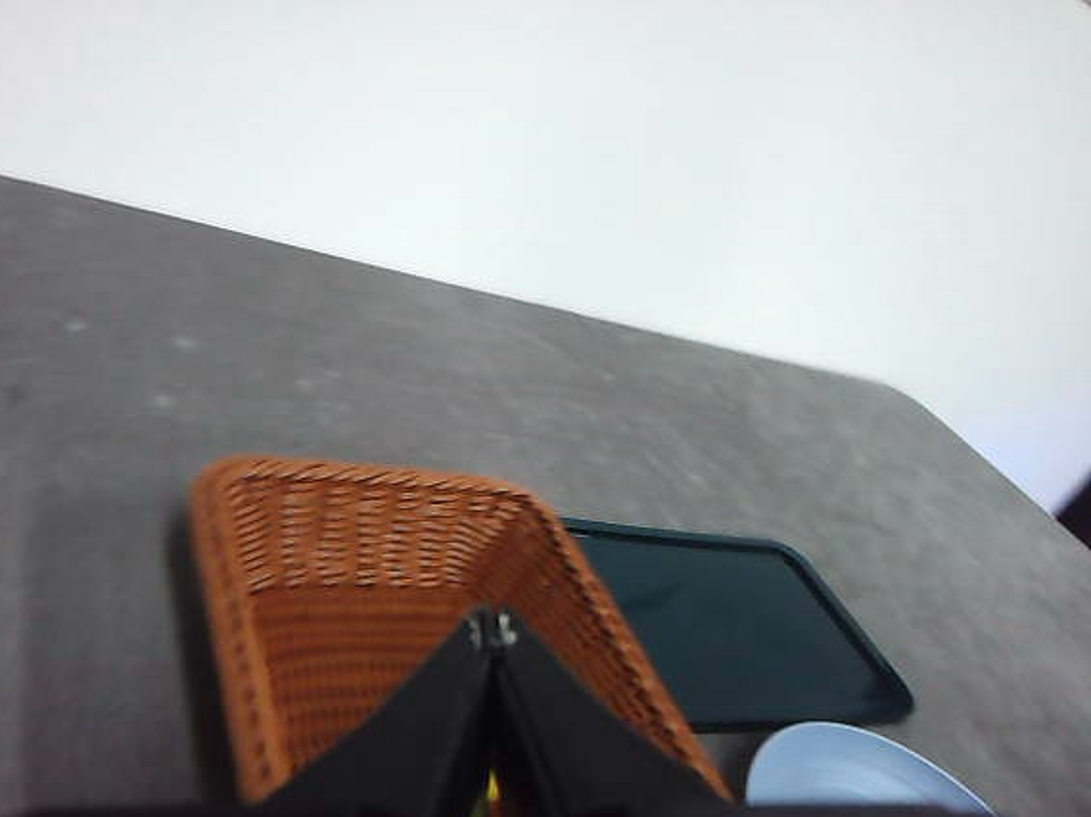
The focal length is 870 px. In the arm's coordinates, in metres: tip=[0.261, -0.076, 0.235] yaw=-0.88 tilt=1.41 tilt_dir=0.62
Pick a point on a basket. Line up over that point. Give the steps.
Basket: at (365, 578)
Spot straight below the gripper: below the image
Gap right in the image: about 0.011 m
Gap up in the image: about 0.260 m
Image right, in the arm's axes = (cos(yaw), sin(yaw)) = (cos(-0.88), sin(-0.88)) = (0.637, -0.771)
Image up, in the arm's axes = (-sin(yaw), cos(yaw)) = (0.771, 0.637)
Move = gap right * image right + gap up * image up = 0.011 * (0.637, -0.771) + 0.260 * (0.771, 0.637) = (0.207, 0.157) m
Goal = tip + move = (0.261, -0.076) + (0.207, 0.157) = (0.468, 0.081) m
Length of the move = sqrt(0.207^2 + 0.157^2) = 0.260 m
Lined up to begin with (within 0.02 m)? 0.260 >= 0.02, so no
